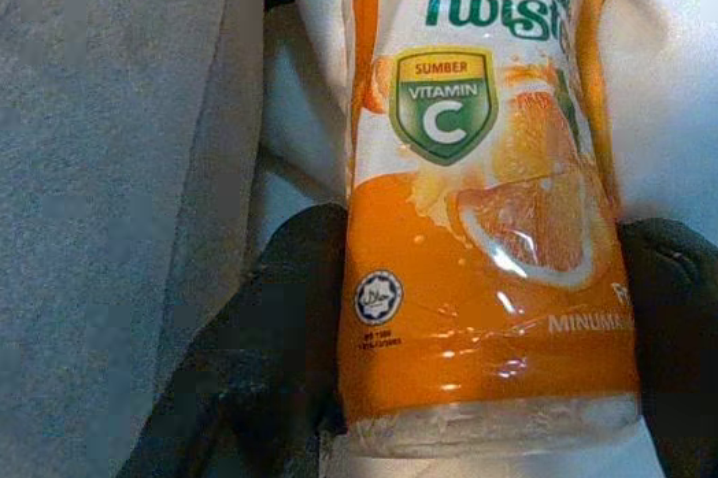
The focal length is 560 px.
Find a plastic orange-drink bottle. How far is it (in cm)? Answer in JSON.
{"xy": [487, 336], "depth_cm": 7.4}
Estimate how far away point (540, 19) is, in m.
0.095
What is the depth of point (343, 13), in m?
0.117
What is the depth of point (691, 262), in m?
0.078
